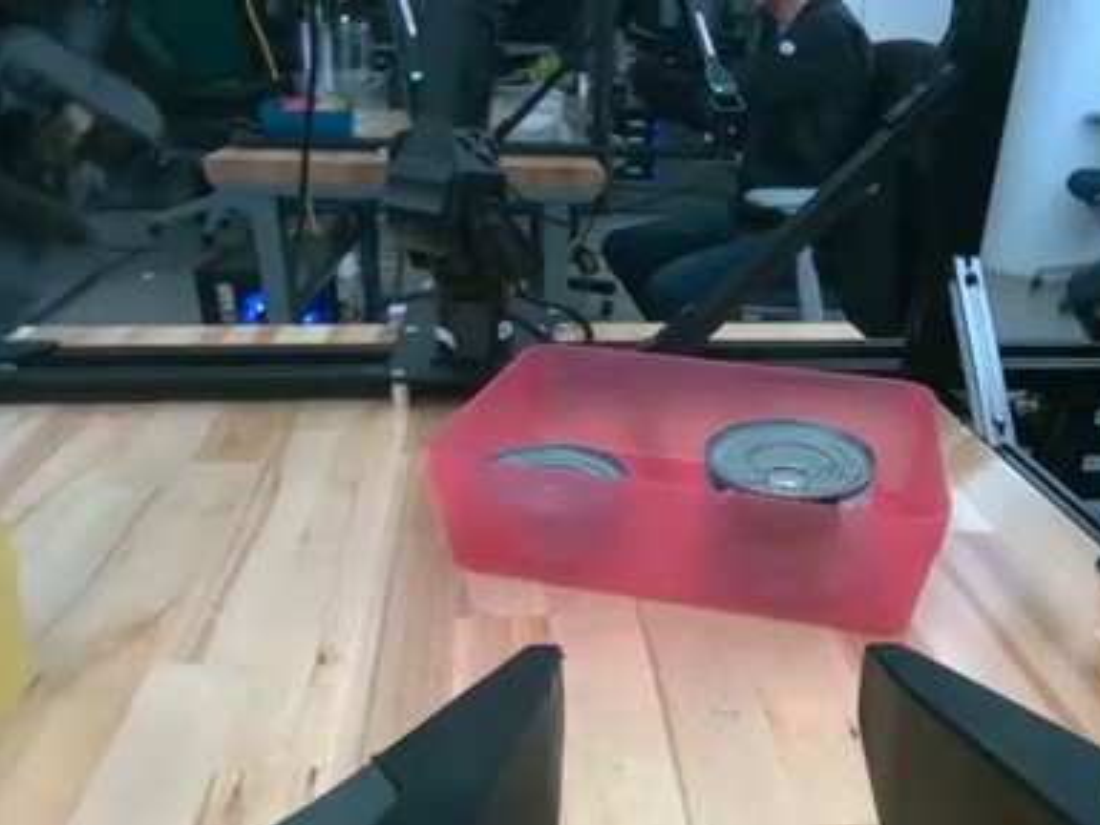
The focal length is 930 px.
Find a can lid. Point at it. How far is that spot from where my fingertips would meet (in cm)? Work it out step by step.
Where the fingertips would meet: at (727, 686), depth ~ 11.0 cm
Can lid: at (797, 459), depth ~ 46.0 cm
Ahead = object depth - fingertip depth = 46.0 - 11.0 = 35.0 cm
Right of the fingertips ~ 6.7 cm
Down from the fingertips ~ -5.1 cm
Total distance = sqrt(ahead**2 + right**2 + down**2) = sqrt(35.0**2 + 6.7**2 + (-5.1)**2) = 36.0 cm
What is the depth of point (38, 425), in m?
0.629
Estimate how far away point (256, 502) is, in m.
0.544
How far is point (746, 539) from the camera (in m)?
0.433
